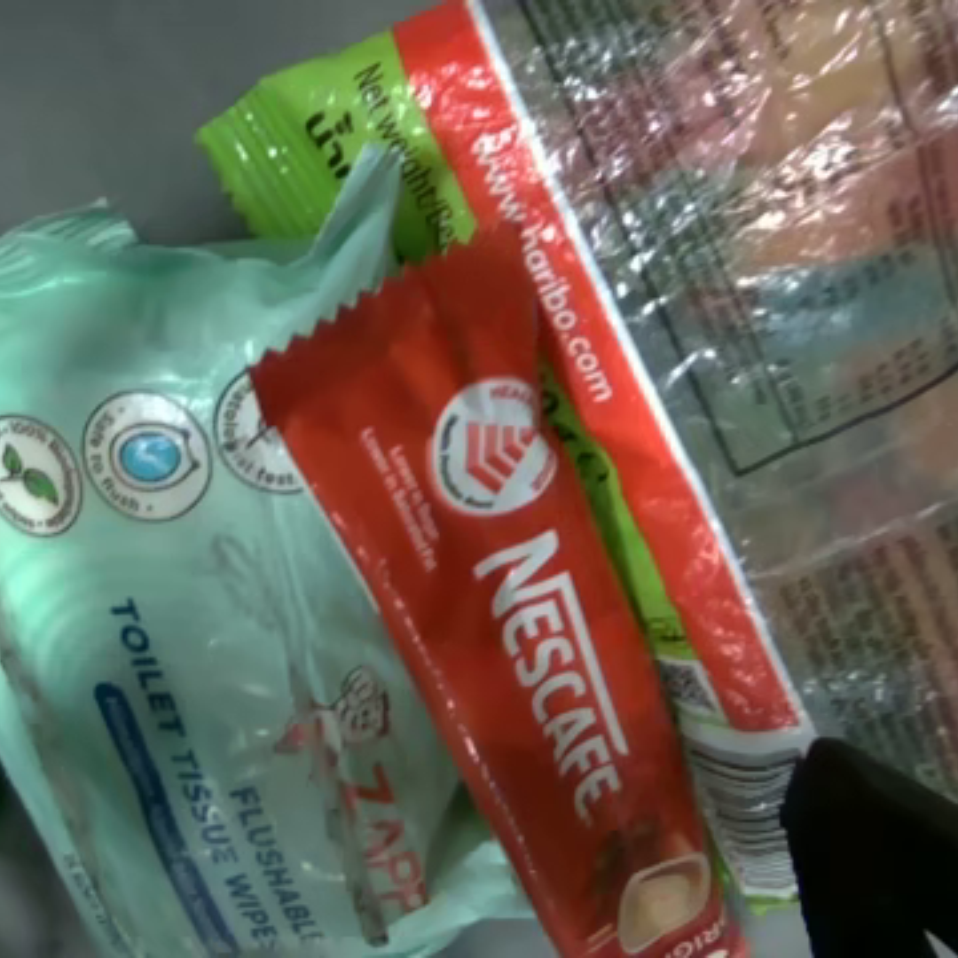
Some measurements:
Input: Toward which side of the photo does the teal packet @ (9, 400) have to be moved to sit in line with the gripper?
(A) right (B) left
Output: (A) right
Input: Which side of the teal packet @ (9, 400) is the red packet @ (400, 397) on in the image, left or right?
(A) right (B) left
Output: (A) right
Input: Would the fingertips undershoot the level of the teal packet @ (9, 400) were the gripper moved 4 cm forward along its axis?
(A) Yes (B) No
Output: (B) No
